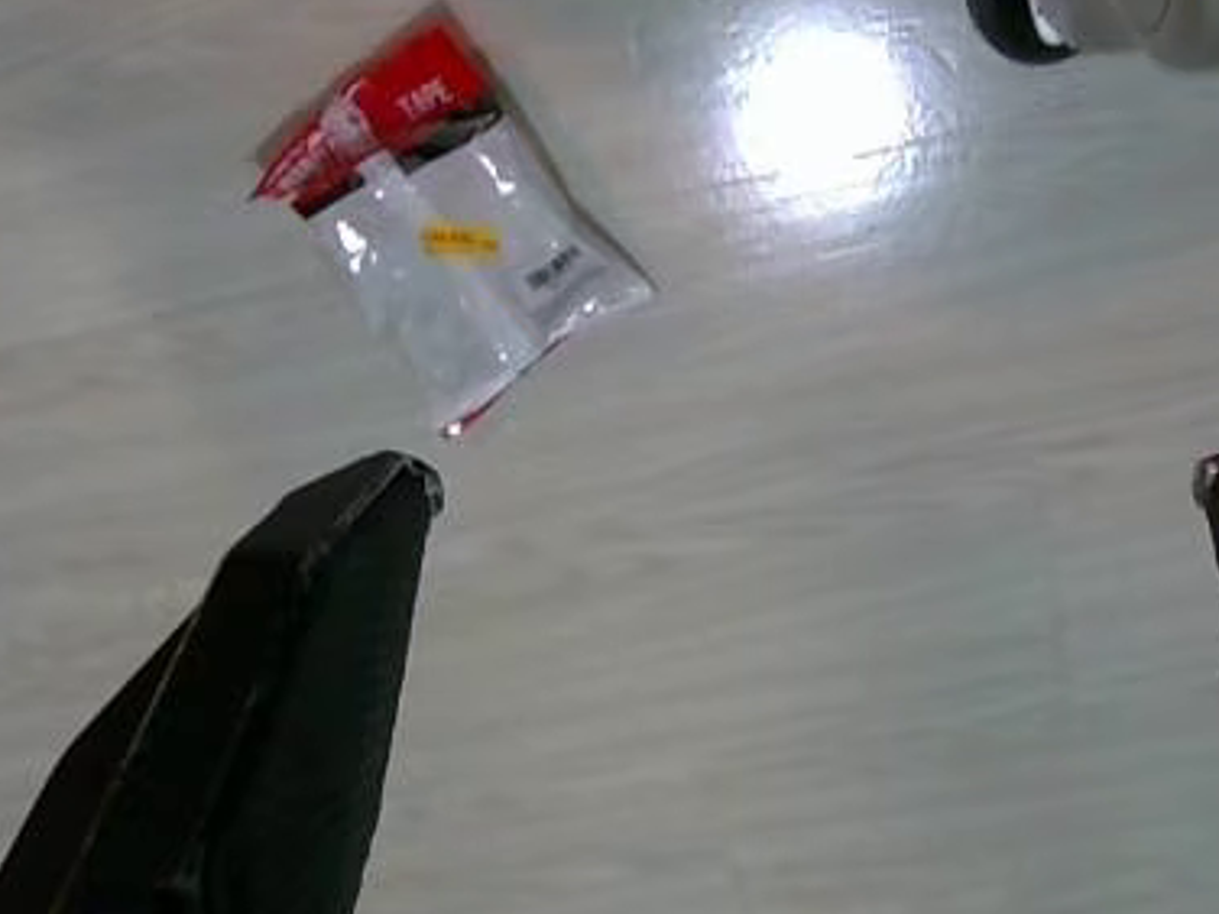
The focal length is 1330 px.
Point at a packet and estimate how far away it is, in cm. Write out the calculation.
Position in the image: (439, 212)
Opposite edges: (335, 79), (543, 357)
Span in the image = √((543 − 335)² + (357 − 79)²) = 347 px
True span ≈ 15.9 cm
Depth = focal length × true span ÷ span in the image = 1330 × 15.9 ÷ 347 = 60.9 cm
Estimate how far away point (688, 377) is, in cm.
64.0
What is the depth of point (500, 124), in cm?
57.8
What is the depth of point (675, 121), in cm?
58.6
